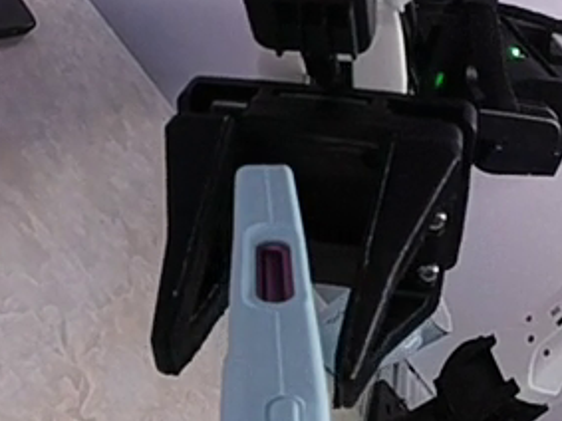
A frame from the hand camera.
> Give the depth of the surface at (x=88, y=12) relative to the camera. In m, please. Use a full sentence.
The z-distance from the camera to the surface at (x=88, y=12) is 0.662 metres.
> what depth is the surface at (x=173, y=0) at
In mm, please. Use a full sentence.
Seen from the camera, the surface at (x=173, y=0) lies at a depth of 745 millimetres.
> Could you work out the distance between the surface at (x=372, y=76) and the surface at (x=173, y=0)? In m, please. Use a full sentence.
The straight-line distance between the surface at (x=372, y=76) and the surface at (x=173, y=0) is 0.572 metres.
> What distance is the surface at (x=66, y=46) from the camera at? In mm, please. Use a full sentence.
In camera coordinates, the surface at (x=66, y=46) has a depth of 577 millimetres.
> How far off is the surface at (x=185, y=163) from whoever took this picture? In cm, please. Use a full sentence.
The surface at (x=185, y=163) has a depth from the camera of 21.1 centimetres.
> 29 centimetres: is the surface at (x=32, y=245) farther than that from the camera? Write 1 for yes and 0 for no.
1
